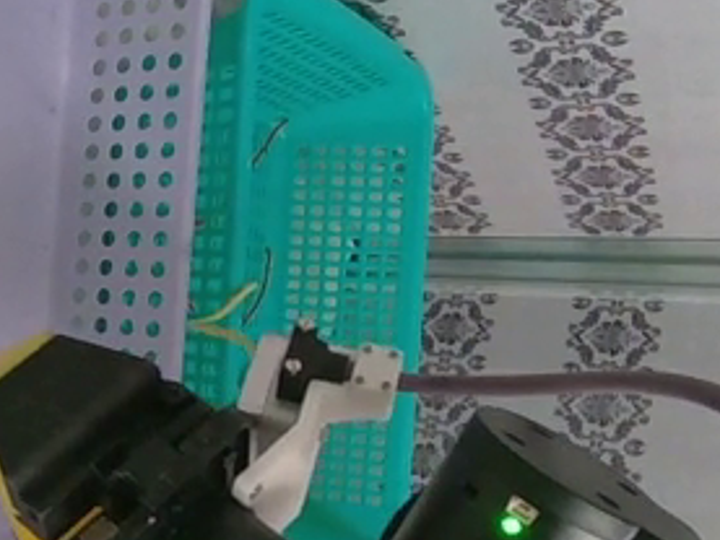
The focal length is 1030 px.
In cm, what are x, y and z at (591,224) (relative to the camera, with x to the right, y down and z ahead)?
(17.9, -3.4, 84.5)

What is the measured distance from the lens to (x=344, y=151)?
74.1cm

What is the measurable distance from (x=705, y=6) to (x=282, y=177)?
285mm

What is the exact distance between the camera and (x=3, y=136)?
0.48 metres

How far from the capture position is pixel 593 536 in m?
0.25

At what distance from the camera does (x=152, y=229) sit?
49.8 cm

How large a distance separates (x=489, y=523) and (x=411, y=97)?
49.0 cm

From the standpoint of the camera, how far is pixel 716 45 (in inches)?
25.32

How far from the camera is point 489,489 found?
257mm

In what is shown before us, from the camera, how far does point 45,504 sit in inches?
11.12

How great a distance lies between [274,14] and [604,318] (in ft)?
1.42

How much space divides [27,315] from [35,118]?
3.91 inches

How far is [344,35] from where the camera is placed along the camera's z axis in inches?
24.00

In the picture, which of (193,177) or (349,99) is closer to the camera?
(193,177)

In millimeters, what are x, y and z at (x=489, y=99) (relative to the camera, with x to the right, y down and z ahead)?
(86, -115, 732)

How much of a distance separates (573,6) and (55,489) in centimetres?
46.2

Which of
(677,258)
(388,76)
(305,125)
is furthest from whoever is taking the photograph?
(677,258)

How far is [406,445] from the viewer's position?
71.1 centimetres

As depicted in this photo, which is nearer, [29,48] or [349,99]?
[29,48]

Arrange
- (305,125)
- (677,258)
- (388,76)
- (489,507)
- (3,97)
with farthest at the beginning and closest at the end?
(677,258), (305,125), (388,76), (3,97), (489,507)

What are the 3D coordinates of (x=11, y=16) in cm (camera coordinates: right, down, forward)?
(-16.8, -12.3, 48.8)

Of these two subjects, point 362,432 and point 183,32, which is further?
point 362,432
